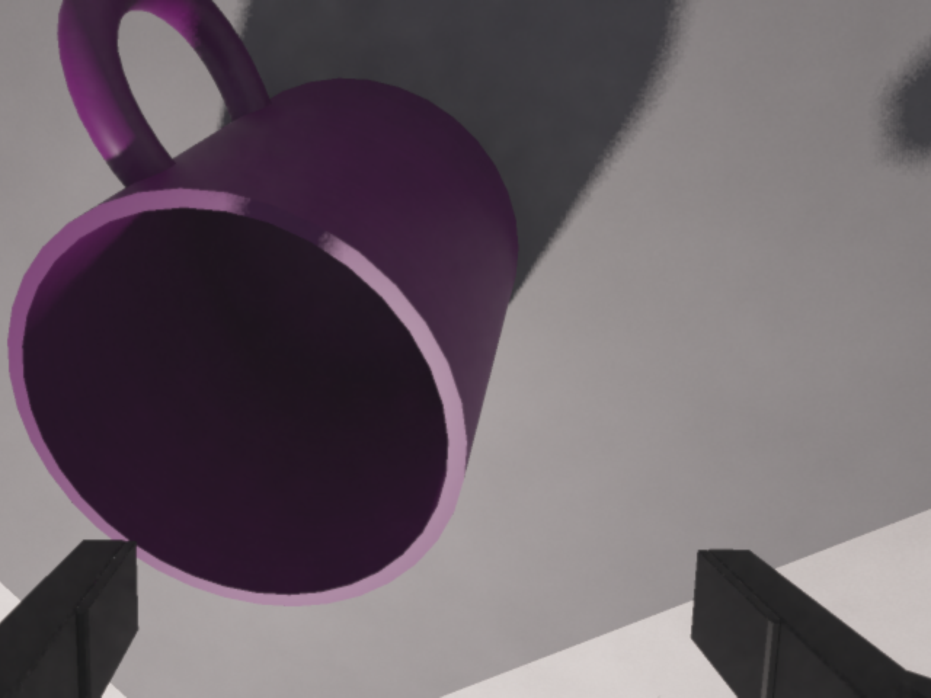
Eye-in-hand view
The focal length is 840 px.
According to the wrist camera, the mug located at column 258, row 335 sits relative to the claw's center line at 28 mm up.
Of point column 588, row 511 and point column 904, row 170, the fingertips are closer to point column 588, row 511.
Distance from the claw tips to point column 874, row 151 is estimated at 138 mm.
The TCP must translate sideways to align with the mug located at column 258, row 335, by 39 mm to the left.
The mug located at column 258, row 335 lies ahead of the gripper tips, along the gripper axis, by 107 mm.
